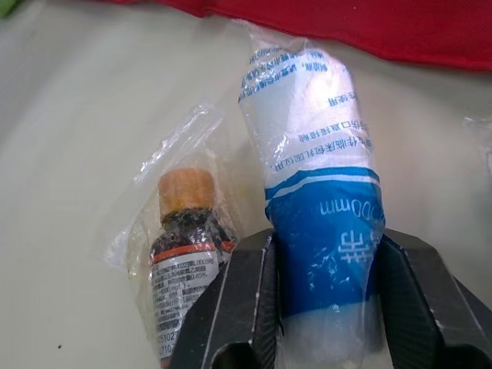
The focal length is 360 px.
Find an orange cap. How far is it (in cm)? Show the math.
Pixel: (183, 188)
Edge pixels: (159, 196), (213, 191)
Size in pixels = √((213 − 159)² + (196 − 191)²) = 54 px
Actual size ≈ 1.9 cm
Depth = focal length × actual size / size in pixels = 360 × 1.9 / 54 = 12.7 cm
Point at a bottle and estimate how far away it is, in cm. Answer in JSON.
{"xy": [193, 246], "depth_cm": 11.1}
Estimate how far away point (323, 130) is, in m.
0.09
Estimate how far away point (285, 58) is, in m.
0.10
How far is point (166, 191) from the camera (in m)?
0.12
